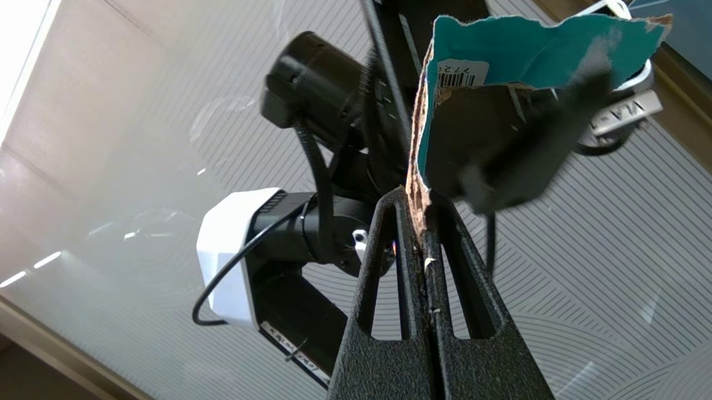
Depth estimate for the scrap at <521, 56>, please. 13.1 centimetres
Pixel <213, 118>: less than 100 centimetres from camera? yes
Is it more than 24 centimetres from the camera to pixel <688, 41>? yes
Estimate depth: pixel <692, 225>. 65.8 centimetres
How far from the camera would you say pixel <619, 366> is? 77.3 centimetres
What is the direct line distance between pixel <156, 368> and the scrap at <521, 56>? 115.0 centimetres
